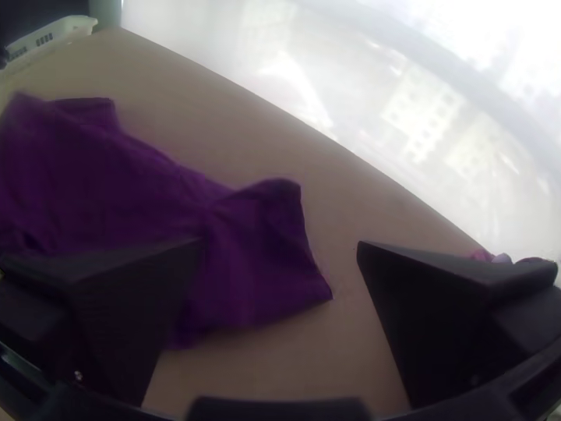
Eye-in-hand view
What is the distance between the camera and the shirt @ x=256, y=266? Round it. Write numbers in words. eleven inches
What is the distance between the camera and the surface at x=412, y=321? Round it. Write numbers in words. three inches
What is the distance between the camera and the surface at x=320, y=300? Round it. Write numbers in words. eleven inches
What is the distance between the camera and the surface at x=271, y=47? Round it. Write numbers in words. twenty-three inches
What is the distance between the camera and the surface at x=352, y=175? Round it. Write numbers in words. sixteen inches
What is the distance between the camera and the surface at x=223, y=288? Round it. Write numbers in words. ten inches
